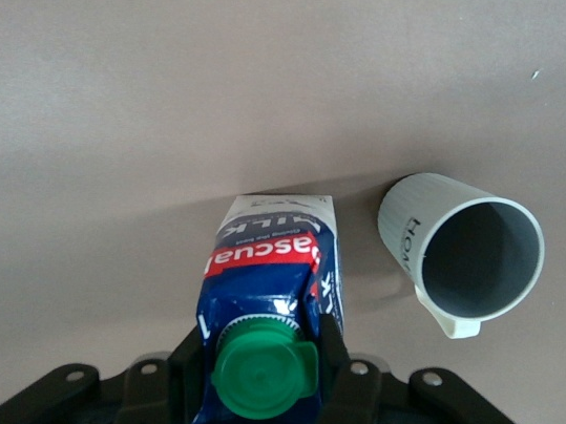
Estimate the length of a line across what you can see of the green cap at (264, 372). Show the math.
True span ≈ 3.2 cm
Opposite edges: (264, 318), (264, 418)
Span in pixels = 418 - 318 = 100 px
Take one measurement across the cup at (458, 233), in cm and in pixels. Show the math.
True span ≈ 11.5 cm
Opposite edges: (414, 175), (513, 307)
Span in pixels = √((513 - 414)² + (307 - 175)²) = 165 px
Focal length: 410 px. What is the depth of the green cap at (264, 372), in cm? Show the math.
Distance from the camera = focal length × true span / span in pixels = 410 × 3.2 / 100 = 13.1 cm
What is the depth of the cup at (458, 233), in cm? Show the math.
Distance from the camera = focal length × true span / span in pixels = 410 × 11.5 / 165 = 28.6 cm
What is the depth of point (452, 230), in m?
0.328
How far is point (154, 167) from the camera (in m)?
0.314
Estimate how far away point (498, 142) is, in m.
0.331
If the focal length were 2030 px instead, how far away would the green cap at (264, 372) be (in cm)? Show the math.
Distance from the camera = focal length × true span / span in pixels = 2030 × 3.2 / 100 = 65.0 cm
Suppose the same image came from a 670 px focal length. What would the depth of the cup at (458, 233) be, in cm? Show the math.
Distance from the camera = focal length × true span / span in pixels = 670 × 11.5 / 165 = 46.7 cm
